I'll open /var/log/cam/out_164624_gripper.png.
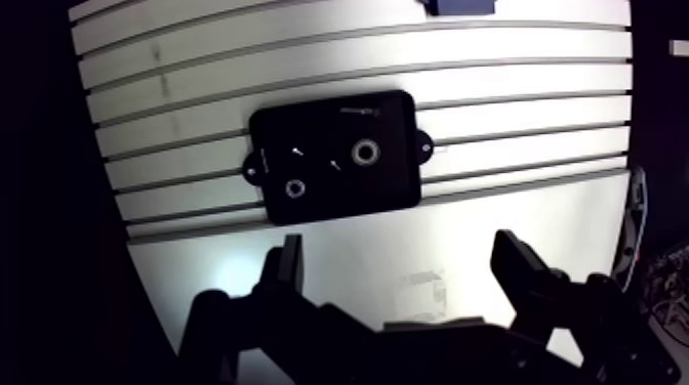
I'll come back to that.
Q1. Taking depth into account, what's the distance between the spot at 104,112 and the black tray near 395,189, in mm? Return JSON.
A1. {"answer_mm": 405}

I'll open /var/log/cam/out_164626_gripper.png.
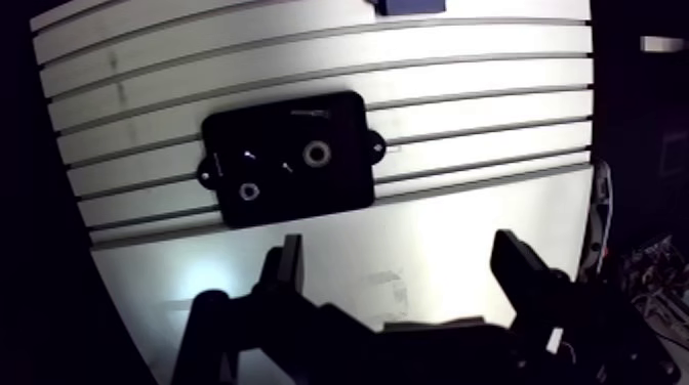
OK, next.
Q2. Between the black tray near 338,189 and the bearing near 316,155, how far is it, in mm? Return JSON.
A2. {"answer_mm": 54}

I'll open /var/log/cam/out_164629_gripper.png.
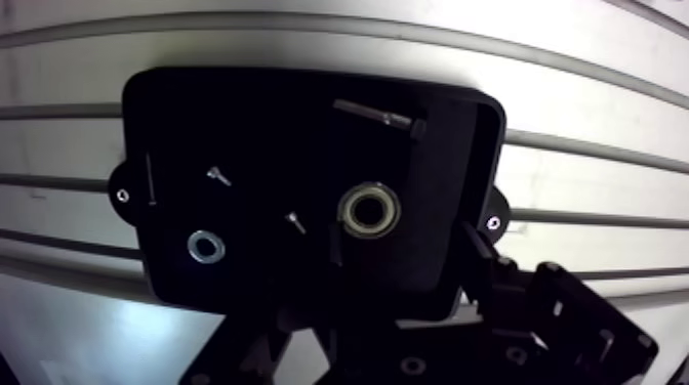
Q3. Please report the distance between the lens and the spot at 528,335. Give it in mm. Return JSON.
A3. {"answer_mm": 87}

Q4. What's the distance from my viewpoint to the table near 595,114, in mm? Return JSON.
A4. {"answer_mm": 202}

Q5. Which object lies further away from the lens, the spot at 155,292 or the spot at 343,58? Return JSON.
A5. {"answer": "spot at 155,292"}

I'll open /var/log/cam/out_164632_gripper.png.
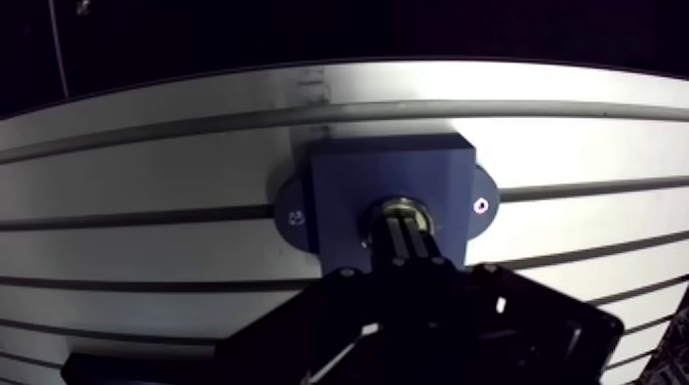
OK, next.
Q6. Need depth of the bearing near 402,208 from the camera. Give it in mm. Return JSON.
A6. {"answer_mm": 176}

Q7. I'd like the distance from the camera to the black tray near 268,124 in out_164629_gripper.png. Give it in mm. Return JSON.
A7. {"answer_mm": 197}

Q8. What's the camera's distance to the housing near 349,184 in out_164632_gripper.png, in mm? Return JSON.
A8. {"answer_mm": 176}

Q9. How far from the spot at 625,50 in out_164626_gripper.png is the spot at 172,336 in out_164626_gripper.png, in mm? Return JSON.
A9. {"answer_mm": 2063}

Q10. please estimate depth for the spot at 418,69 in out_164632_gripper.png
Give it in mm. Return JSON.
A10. {"answer_mm": 176}

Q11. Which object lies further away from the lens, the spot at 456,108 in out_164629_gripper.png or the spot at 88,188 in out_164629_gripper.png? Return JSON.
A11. {"answer": "spot at 88,188 in out_164629_gripper.png"}

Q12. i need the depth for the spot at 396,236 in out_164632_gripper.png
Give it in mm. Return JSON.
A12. {"answer_mm": 159}

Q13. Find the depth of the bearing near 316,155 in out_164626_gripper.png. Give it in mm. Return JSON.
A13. {"answer_mm": 487}

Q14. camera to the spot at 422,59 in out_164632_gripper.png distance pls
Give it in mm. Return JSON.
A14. {"answer_mm": 175}

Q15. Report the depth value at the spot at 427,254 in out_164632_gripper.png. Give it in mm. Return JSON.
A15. {"answer_mm": 146}

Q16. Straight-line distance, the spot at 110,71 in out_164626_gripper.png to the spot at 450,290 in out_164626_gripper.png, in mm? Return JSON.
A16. {"answer_mm": 590}

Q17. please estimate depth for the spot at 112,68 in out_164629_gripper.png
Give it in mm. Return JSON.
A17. {"answer_mm": 191}

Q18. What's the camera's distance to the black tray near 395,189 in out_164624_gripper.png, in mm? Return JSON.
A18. {"answer_mm": 500}

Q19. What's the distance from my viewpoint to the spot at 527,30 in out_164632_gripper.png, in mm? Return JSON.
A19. {"answer_mm": 169}

